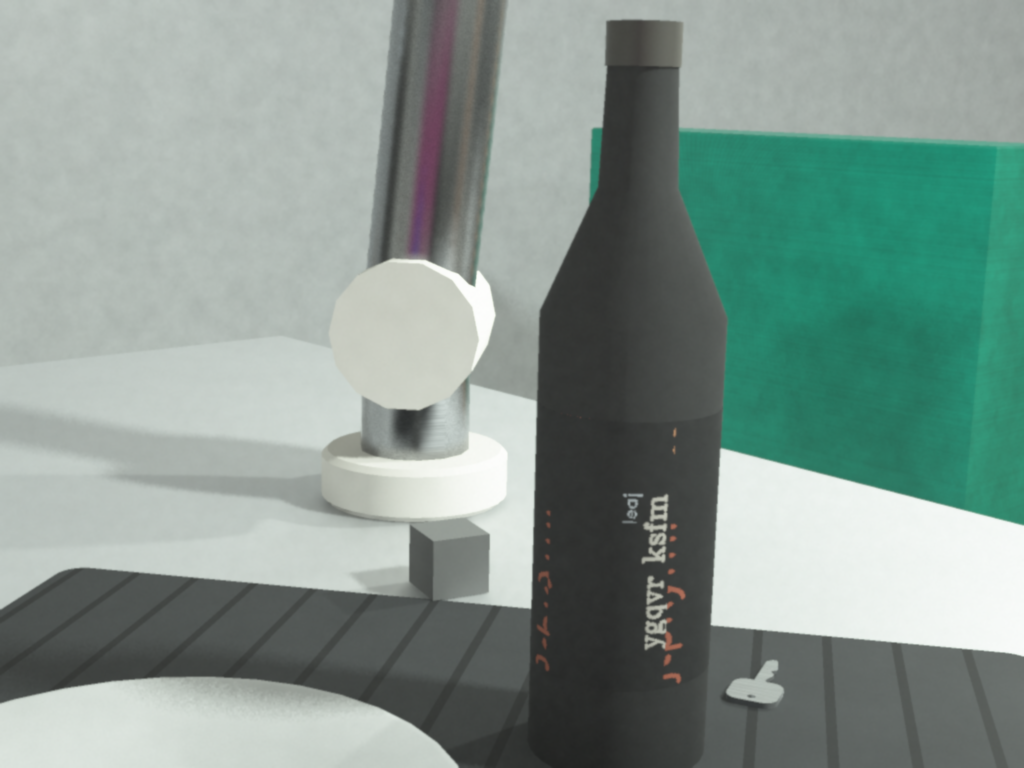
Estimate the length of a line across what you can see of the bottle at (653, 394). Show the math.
True size ≈ 7.4 cm
Endpoints: (537, 391), (722, 397)
Size in pixels = √((722 - 537)² + (397 - 391)²) = 185 px
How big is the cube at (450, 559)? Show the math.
True size ≈ 4.6 cm
Endpoints: (409, 559), (489, 559)
Size in pixels = 489 - 409 = 80 px
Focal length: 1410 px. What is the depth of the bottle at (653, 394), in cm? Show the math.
Depth = focal length × true size / size in pixels = 1410 × 7.4 / 185 = 56.4 cm
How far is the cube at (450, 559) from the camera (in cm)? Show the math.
Depth = focal length × true size / size in pixels = 1410 × 4.6 / 80 = 81.1 cm
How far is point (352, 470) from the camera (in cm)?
91.8
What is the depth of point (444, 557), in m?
0.77
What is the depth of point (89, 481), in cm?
99.2
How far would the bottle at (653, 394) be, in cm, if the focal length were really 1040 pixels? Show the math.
Depth = focal length × true size / size in pixels = 1040 × 7.4 / 185 = 41.6 cm
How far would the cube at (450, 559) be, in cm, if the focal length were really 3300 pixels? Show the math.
Depth = focal length × true size / size in pixels = 3300 × 4.6 / 80 = 189.7 cm
